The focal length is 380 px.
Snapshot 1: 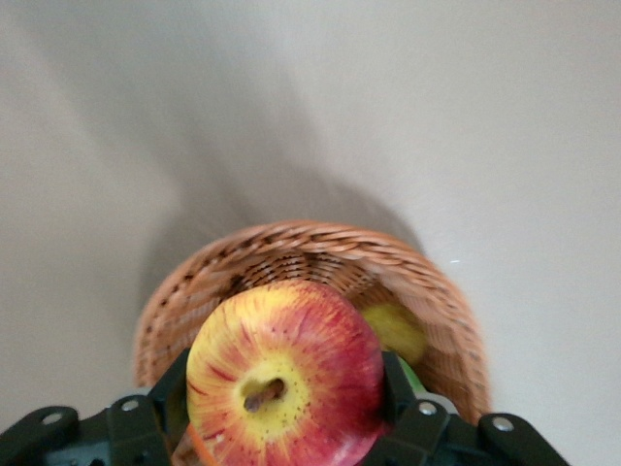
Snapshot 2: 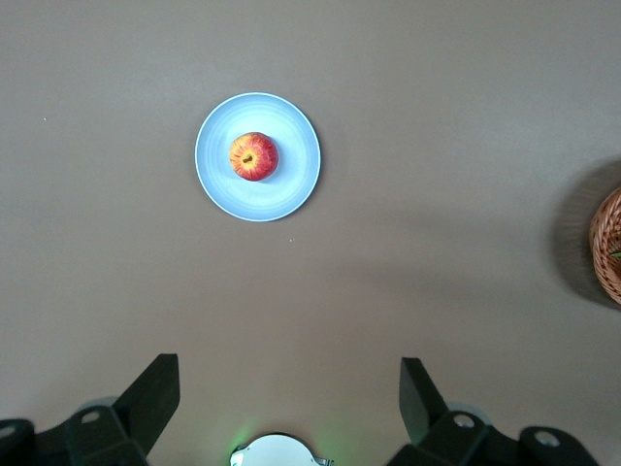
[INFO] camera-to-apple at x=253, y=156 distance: 557 mm
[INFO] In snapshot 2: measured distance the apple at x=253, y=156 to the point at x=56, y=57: 369 mm
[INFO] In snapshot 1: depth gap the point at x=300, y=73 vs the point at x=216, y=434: 141 mm
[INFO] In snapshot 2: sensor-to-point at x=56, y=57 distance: 600 mm
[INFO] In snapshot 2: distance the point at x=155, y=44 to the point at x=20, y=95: 247 mm
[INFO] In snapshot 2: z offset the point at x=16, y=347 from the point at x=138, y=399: 604 mm
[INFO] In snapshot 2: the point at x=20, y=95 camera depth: 617 mm
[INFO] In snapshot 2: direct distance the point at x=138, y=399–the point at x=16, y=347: 812 mm
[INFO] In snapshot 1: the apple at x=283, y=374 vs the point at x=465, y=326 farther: the point at x=465, y=326
